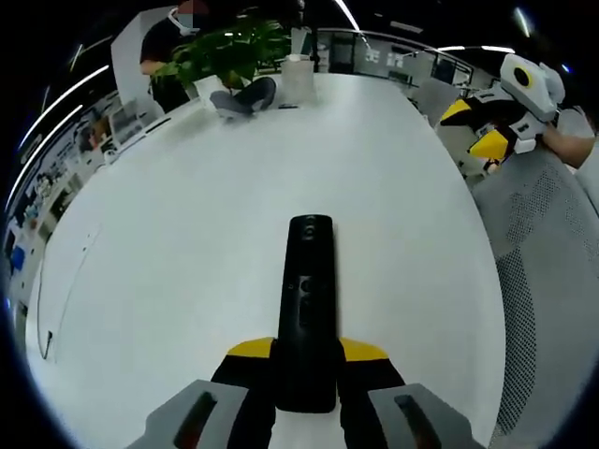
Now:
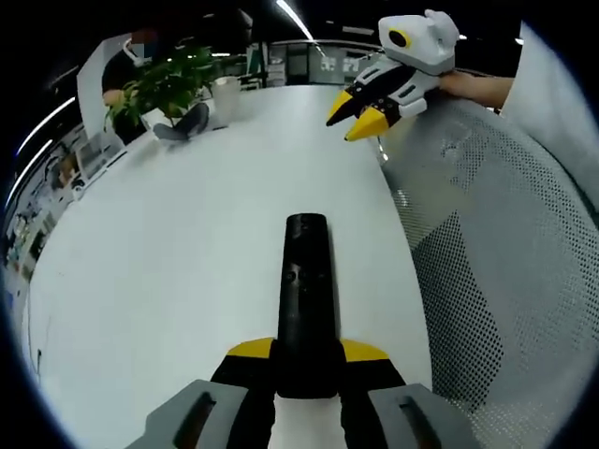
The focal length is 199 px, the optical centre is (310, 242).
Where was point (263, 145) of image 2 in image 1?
[352, 138]
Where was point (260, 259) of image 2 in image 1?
[393, 284]
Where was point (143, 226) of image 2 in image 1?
[210, 213]
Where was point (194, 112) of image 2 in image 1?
[259, 85]
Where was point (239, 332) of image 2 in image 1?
hidden
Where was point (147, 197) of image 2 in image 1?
[209, 174]
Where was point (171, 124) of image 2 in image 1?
[231, 95]
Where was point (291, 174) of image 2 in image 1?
[398, 182]
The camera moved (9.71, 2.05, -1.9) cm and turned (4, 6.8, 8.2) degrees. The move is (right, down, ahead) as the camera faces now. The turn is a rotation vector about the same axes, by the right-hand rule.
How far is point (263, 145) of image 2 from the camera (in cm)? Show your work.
In image 1: (352, 138)
Lens distortion: too large to triangulate
Depth ≈ 32.8 cm
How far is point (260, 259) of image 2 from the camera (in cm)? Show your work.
In image 1: (393, 284)
Lens distortion: too large to triangulate
Depth ≈ 17.1 cm
